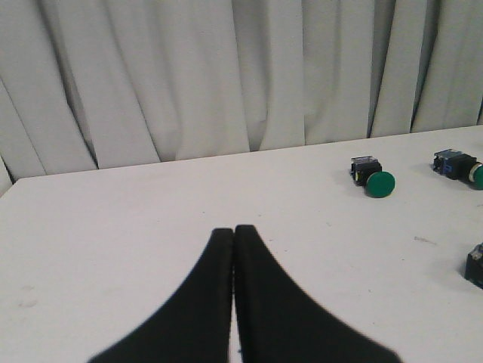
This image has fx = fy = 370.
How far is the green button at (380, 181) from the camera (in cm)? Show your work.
Actual size: about 3.5 cm
Endpoints: (380, 172), (380, 197)
Size in the image = 197 - 172 = 25 px
Depth = focal length * actual size / size in the image = 370 * 3.5 / 25 = 51.8 cm
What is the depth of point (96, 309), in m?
0.38
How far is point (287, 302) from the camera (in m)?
0.08
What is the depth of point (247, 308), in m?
0.08
